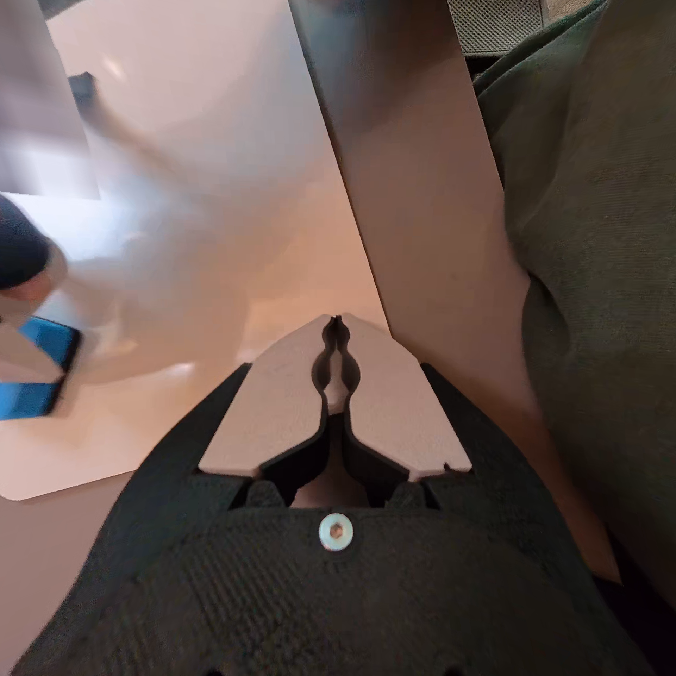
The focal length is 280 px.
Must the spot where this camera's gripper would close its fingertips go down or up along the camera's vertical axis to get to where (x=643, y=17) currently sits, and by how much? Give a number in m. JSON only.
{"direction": "up", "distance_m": 0.104}

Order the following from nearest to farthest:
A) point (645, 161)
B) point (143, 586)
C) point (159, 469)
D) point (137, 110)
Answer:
point (143, 586), point (159, 469), point (645, 161), point (137, 110)

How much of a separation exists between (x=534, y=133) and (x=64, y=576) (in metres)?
0.33

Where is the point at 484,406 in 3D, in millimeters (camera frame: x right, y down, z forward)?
(71, 33, 137)

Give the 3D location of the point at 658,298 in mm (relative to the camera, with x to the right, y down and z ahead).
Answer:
(103, -13, 91)

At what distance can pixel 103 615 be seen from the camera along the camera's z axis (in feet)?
0.13

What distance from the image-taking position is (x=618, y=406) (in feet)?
0.33

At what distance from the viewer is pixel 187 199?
0.17m

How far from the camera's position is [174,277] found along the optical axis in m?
0.16

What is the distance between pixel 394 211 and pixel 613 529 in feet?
0.56

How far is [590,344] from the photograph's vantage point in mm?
108

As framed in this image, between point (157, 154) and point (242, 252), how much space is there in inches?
3.49

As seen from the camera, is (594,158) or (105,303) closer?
(594,158)

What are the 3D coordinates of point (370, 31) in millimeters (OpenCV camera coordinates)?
(20, -188, 174)

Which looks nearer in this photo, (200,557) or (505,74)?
(200,557)

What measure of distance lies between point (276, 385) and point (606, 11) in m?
0.19

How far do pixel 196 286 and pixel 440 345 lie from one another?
0.451 feet

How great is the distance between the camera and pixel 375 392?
0.277 feet

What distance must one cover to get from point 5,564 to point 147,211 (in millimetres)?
205

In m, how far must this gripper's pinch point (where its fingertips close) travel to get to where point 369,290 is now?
0.03

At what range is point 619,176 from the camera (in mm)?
101

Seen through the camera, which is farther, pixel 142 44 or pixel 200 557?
pixel 142 44

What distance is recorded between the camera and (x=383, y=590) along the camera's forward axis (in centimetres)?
4.3

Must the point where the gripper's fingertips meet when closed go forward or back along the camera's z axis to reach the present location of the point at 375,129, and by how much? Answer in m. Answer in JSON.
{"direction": "forward", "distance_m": 0.020}

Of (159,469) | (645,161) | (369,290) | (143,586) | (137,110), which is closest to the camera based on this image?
(143,586)

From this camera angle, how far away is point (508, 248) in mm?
147

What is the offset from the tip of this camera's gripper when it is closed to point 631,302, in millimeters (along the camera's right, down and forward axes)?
(101, -3, -47)
